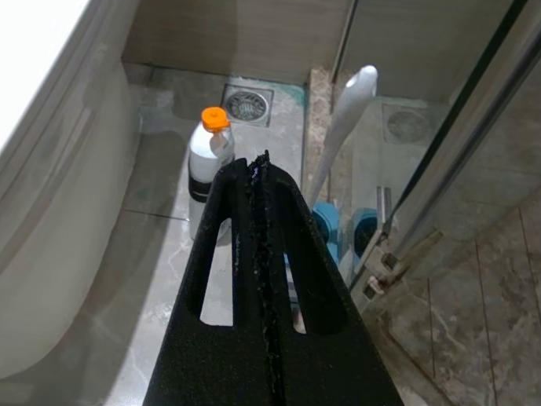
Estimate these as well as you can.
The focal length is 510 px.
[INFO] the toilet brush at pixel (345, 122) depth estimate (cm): 44.8
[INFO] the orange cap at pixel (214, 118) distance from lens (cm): 62.4
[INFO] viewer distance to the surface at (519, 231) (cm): 90.4
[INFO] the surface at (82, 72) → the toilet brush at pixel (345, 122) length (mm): 247
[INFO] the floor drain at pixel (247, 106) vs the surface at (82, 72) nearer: surface at (82, 72)
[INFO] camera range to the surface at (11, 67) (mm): 393
